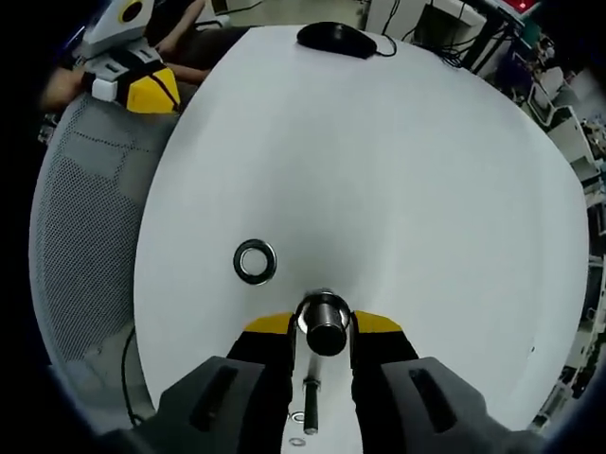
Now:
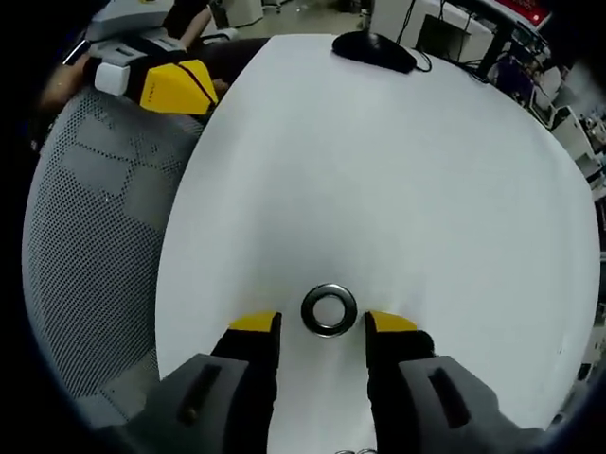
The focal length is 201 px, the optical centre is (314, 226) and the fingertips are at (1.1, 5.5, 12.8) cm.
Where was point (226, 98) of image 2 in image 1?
[200, 91]
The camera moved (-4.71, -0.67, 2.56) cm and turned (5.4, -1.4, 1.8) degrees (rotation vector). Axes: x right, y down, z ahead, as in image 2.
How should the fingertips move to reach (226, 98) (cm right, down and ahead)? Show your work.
Match in image 1: (200, 91)
Lens distortion: too large to triangulate
Depth: about 17.5 cm
Right of the camera: about -9.8 cm
Down from the camera: about -14.3 cm
Offset = (right, down, depth) - fingertips = (-9.8, -14.3, 17.5) - (1.1, 5.5, 12.8) = (-10.9, -19.8, 4.7) cm
Between the fingers? no
